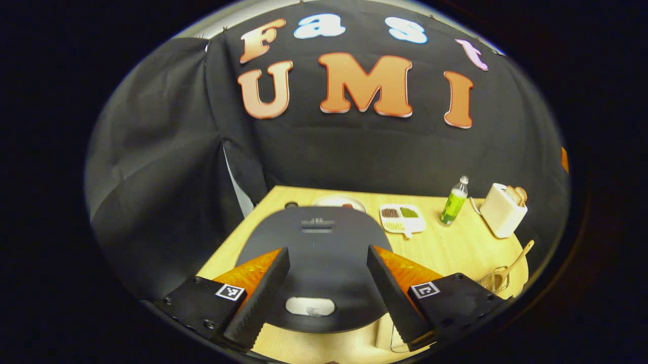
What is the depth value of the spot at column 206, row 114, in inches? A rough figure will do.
about 26 inches
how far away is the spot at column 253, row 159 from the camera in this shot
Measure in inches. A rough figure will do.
about 36 inches
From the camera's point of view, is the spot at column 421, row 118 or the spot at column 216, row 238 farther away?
the spot at column 216, row 238
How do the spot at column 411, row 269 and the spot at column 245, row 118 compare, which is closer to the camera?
the spot at column 411, row 269
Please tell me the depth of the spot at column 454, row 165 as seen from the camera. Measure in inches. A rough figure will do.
about 21 inches
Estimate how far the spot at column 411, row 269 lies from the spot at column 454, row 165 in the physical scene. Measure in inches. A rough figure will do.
about 28 inches
